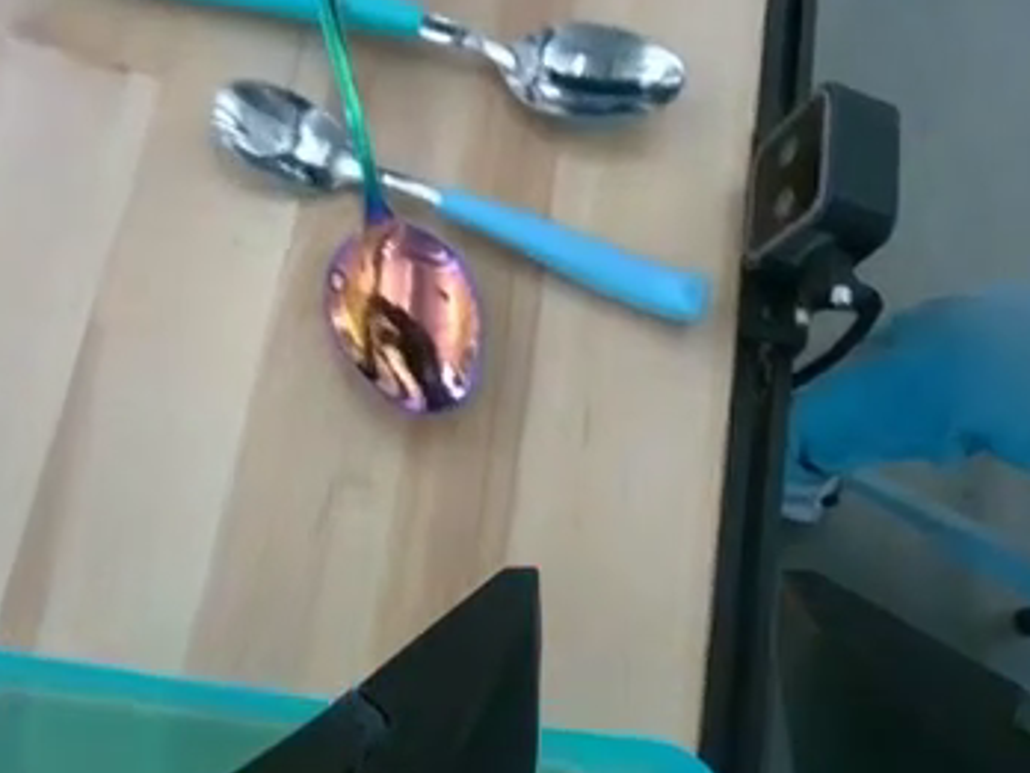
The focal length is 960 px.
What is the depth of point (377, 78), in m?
0.30
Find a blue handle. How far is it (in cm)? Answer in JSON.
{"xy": [596, 265], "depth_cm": 29.2}
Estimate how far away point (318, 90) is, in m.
0.29
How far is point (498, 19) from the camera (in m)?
0.32
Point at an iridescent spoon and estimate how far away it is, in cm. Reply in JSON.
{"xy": [404, 309], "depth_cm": 26.4}
